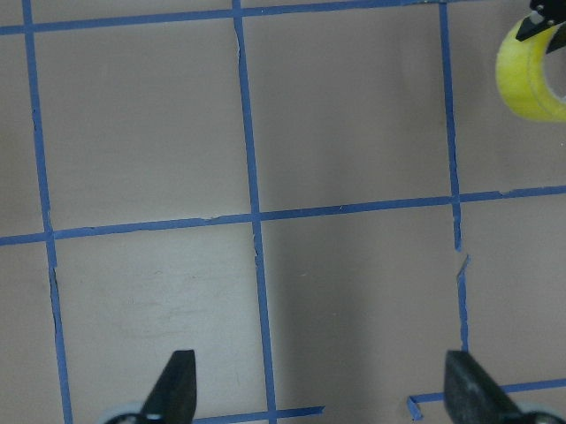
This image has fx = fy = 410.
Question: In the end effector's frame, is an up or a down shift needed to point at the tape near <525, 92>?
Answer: Up.

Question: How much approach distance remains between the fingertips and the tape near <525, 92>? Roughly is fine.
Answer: 23 cm.

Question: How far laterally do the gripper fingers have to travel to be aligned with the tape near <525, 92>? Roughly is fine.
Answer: 21 cm to the right.

